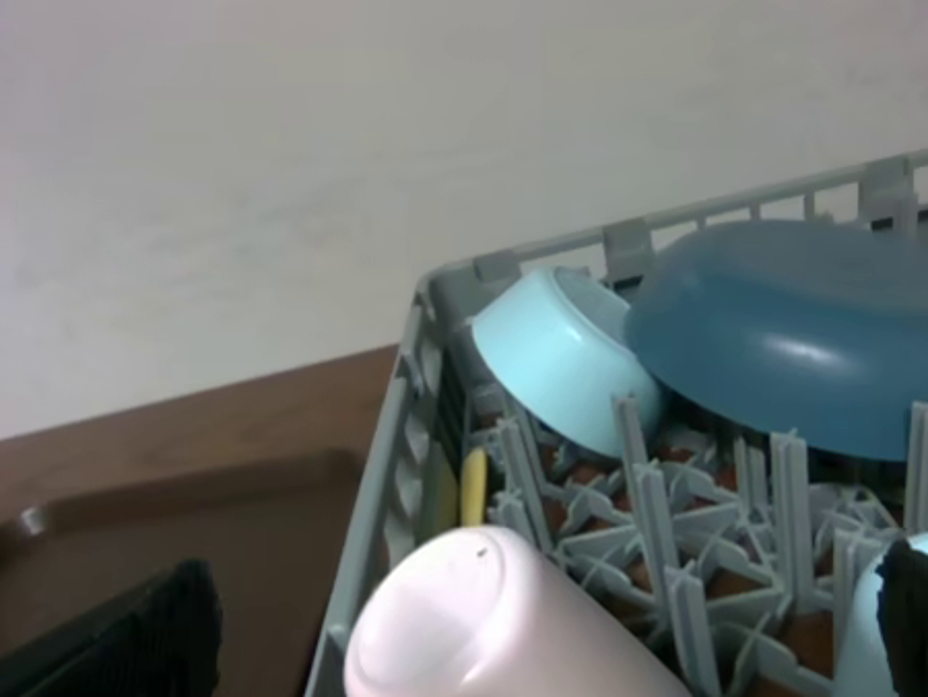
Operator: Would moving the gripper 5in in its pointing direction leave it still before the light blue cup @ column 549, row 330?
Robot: yes
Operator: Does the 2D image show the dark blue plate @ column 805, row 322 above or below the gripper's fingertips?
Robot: The dark blue plate @ column 805, row 322 appears above the gripper's fingertips in the 2D image.
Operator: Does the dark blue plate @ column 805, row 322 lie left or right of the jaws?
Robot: Easy: right.
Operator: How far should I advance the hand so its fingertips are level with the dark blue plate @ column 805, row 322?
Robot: About 0.189m, forward only.
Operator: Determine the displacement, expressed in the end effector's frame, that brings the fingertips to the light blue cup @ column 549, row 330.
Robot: Shift 0.005m to the right, 0.050m down and 0.238m forward.
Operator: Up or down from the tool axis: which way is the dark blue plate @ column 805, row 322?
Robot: Move down.
